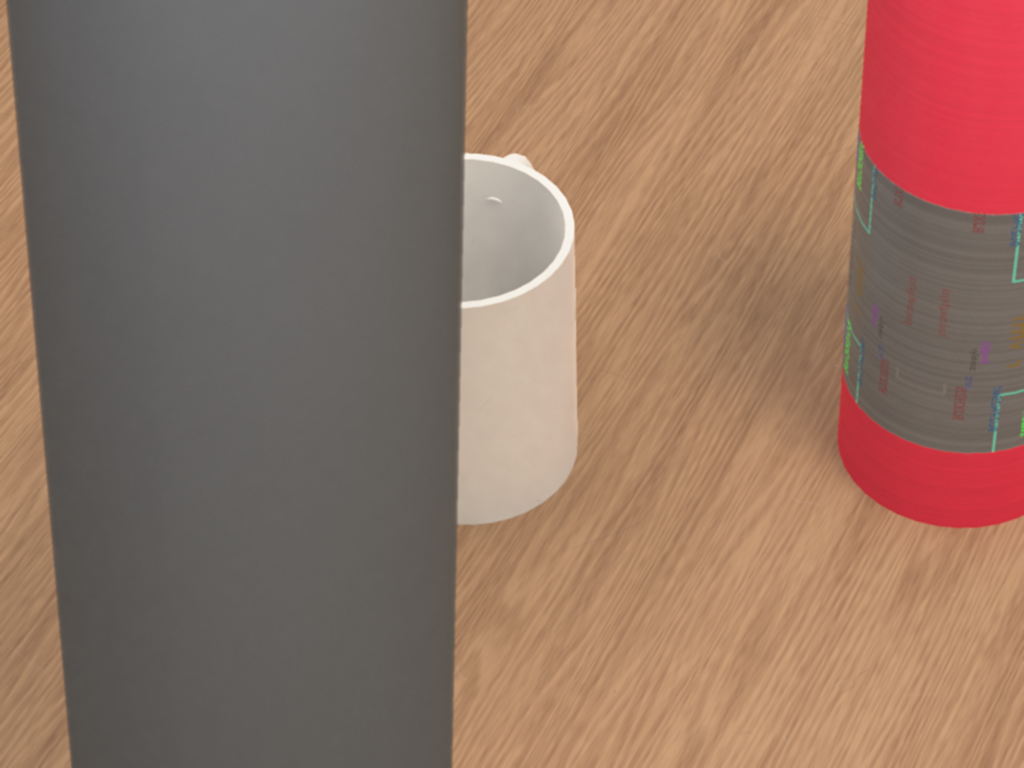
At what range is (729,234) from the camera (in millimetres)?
1272

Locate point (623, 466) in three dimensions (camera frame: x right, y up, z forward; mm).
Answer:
(42, -31, 1183)

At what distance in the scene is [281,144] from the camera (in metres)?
0.524

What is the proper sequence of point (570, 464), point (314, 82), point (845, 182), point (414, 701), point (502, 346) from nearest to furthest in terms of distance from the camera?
point (314, 82) < point (414, 701) < point (502, 346) < point (570, 464) < point (845, 182)

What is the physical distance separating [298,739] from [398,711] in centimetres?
2.3

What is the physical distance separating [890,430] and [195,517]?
59.4cm

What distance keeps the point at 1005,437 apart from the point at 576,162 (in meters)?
0.260

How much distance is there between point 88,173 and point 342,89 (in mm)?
48

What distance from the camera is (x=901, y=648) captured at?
111.7 centimetres

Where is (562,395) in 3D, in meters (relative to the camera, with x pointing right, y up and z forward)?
(0.018, -0.004, 1.145)

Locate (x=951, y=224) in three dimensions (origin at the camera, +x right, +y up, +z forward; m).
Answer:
(0.147, 0.053, 1.054)

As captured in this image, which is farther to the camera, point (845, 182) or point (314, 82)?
point (845, 182)

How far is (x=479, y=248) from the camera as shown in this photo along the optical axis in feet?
3.843

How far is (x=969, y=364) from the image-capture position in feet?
3.598

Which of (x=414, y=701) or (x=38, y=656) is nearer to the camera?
(x=414, y=701)

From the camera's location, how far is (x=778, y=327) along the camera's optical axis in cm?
123.4

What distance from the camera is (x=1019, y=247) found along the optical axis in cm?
105.8

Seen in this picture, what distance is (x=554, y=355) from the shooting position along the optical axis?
112.5 centimetres

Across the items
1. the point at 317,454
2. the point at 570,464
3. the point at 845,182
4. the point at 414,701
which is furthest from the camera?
the point at 845,182

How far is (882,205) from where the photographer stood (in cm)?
107.1

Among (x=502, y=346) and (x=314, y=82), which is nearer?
(x=314, y=82)

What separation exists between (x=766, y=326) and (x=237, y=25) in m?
0.741

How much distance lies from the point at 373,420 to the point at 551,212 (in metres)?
0.569
